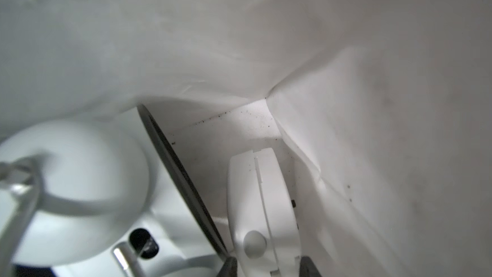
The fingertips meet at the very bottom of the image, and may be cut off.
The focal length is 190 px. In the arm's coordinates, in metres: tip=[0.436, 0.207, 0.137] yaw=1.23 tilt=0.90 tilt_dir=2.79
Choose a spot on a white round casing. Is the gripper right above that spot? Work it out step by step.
White round casing: at (259, 211)
Where the gripper would land: (263, 265)
Gap right in the image ≈ -0.002 m
Gap up in the image ≈ 0.028 m
Image right, in the arm's axes = (cos(yaw), sin(yaw)) = (cos(1.23), sin(1.23)) = (0.334, 0.942)
Image up, in the arm's axes = (-sin(yaw), cos(yaw)) = (-0.942, 0.334)
Move = gap right * image right + gap up * image up = -0.002 * (0.334, 0.942) + 0.028 * (-0.942, 0.334) = (-0.027, 0.007) m
New position = tip + move = (0.436, 0.207) + (-0.027, 0.007) = (0.409, 0.214) m
Length of the move = sqrt((-0.027)^2 + 0.007^2) = 0.028 m
Lined up (within 0.02 m)? 0.028 >= 0.02, so no
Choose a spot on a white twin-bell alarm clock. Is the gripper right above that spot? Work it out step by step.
White twin-bell alarm clock: at (70, 185)
Where the gripper would land: (263, 265)
Gap right in the image ≈ -0.070 m
Gap up in the image ≈ 0.026 m
Image right, in the arm's axes = (cos(yaw), sin(yaw)) = (cos(1.23), sin(1.23)) = (0.334, 0.942)
Image up, in the arm's axes = (-sin(yaw), cos(yaw)) = (-0.942, 0.334)
Move = gap right * image right + gap up * image up = -0.070 * (0.334, 0.942) + 0.026 * (-0.942, 0.334) = (-0.048, -0.057) m
New position = tip + move = (0.436, 0.207) + (-0.048, -0.057) = (0.388, 0.150) m
Length of the move = sqrt((-0.048)^2 + (-0.057)^2) = 0.075 m
Lined up (within 0.02 m)? 0.075 >= 0.02, so no
